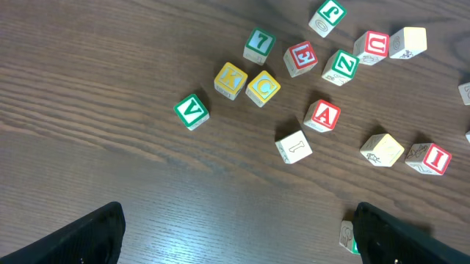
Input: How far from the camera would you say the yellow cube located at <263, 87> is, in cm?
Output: 28.3 cm
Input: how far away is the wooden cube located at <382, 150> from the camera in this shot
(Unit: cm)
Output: 28.5 cm
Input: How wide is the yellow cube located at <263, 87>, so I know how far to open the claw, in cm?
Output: 3.7 cm
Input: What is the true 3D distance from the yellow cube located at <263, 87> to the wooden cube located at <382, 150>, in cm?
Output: 16.3 cm
